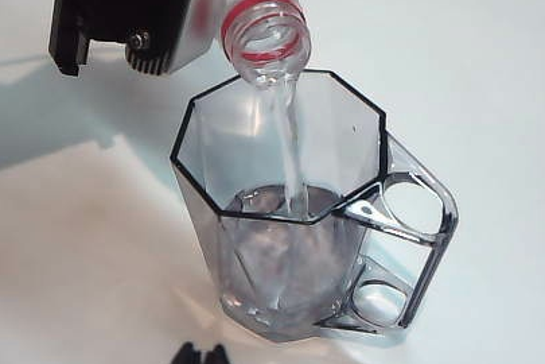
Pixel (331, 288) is 0.040 m above the table.
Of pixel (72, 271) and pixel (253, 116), pixel (253, 116) is higher.
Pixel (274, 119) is 0.076 m above the table.
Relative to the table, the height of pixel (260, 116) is 0.080 m.
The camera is 0.263 m above the table.
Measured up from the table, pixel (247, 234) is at 0.087 m.
